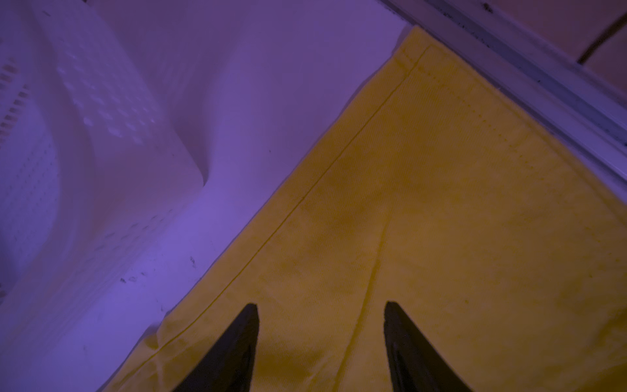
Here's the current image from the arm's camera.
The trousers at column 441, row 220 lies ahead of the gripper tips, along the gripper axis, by 55 mm.
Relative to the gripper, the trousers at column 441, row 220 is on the right.
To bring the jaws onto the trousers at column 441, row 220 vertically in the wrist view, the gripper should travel 12 mm up.
